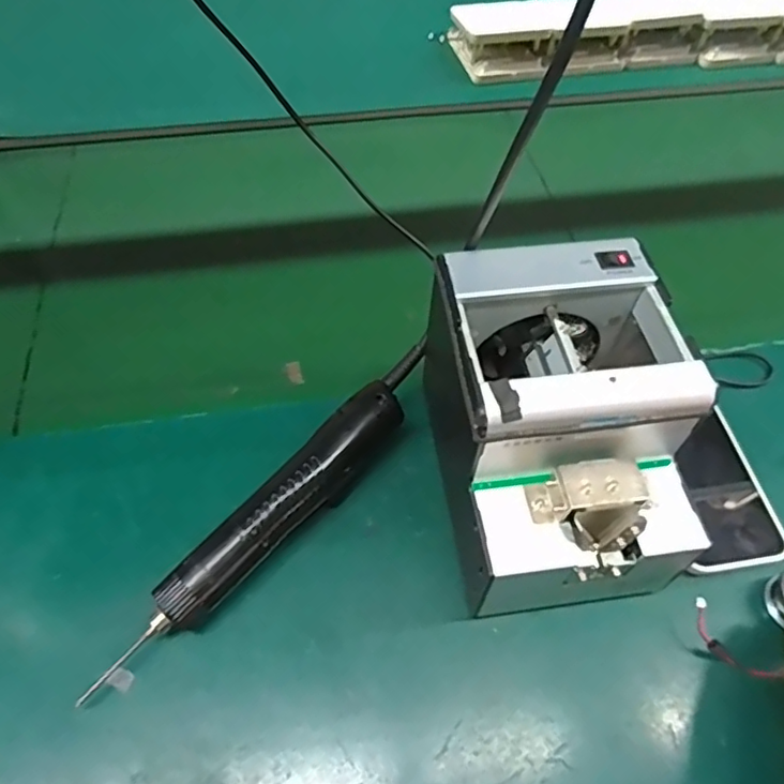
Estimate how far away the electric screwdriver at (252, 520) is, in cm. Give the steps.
Edges: (81, 695), (412, 370)
Real span across the view ~ 30.5 cm
Span in pixels = sqrt((412 - 81)**2 + (695 - 370)**2) = 464 px
Focal length ~ 620 px
Depth = focal length * real span / span in pixels = 620 * 30.5 / 464 = 40.8 cm
